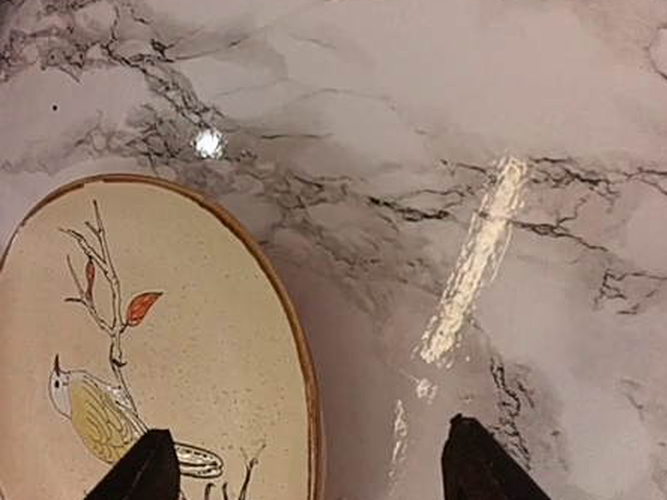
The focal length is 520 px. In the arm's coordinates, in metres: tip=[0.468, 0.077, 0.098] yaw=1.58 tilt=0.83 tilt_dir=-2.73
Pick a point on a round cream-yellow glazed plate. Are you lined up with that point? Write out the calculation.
Round cream-yellow glazed plate: pixel (140, 314)
Spot straight below the gripper: (404, 399)
Gap right in the image ~ -0.098 m
Gap up in the image ~ 0.032 m
Image right, in the arm's axes = (cos(yaw), sin(yaw)) = (cos(1.58), sin(1.58)) = (-0.009, 1.000)
Image up, in the arm's axes = (-sin(yaw), cos(yaw)) = (-1.000, -0.009)
Move = gap right * image right + gap up * image up = -0.098 * (-0.009, 1.000) + 0.032 * (-1.000, -0.009) = (-0.031, -0.098) m
New position = tip + move = (0.468, 0.077) + (-0.031, -0.098) = (0.437, -0.021) m
Distance to move = sqrt((-0.031)**2 + (-0.098)**2) = 0.103 m
Lined up (within 0.02 m)? 0.103 >= 0.02, so no
